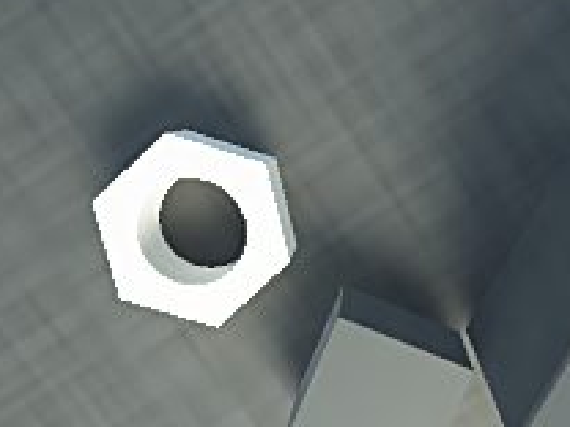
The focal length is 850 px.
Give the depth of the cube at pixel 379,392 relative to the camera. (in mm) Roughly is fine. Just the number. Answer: 183
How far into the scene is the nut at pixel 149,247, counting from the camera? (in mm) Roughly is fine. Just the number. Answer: 202
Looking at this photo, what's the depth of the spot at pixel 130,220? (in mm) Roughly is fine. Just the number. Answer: 195
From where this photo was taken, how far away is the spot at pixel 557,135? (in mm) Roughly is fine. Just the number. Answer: 202
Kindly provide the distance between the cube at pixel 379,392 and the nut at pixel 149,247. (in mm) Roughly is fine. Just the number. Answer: 63
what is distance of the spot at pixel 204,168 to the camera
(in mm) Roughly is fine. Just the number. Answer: 191
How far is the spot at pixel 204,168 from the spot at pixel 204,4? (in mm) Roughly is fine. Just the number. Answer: 42
